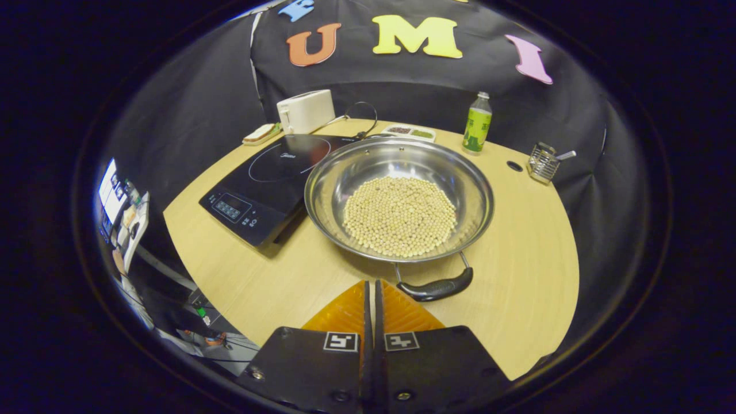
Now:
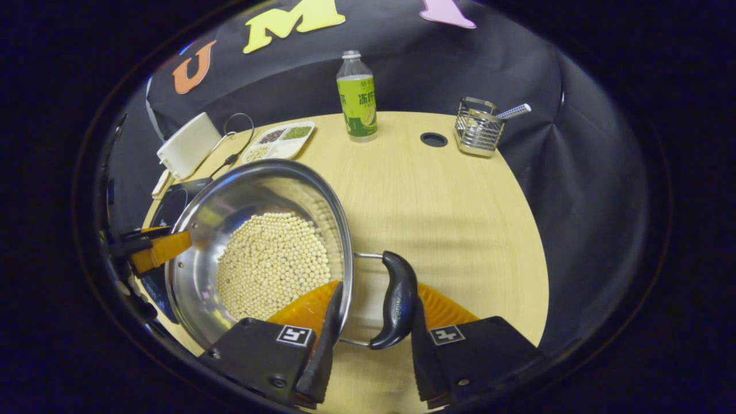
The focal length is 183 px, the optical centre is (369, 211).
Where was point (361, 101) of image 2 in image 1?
[483, 128]
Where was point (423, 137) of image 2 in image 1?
[508, 163]
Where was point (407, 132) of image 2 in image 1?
[498, 157]
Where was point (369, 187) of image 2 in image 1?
hidden
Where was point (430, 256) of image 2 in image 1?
[518, 226]
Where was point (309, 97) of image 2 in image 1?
[422, 111]
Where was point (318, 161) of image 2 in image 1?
hidden
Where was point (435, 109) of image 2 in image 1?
[511, 146]
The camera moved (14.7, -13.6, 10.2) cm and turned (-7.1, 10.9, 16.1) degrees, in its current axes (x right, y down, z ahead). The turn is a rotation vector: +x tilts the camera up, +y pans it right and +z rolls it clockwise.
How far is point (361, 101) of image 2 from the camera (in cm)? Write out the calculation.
In image 1: (483, 128)
Lens distortion: too large to triangulate
Depth: about 26.0 cm
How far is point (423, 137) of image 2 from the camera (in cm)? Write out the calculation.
In image 1: (508, 163)
Lens distortion: too large to triangulate
Depth: about 34.4 cm
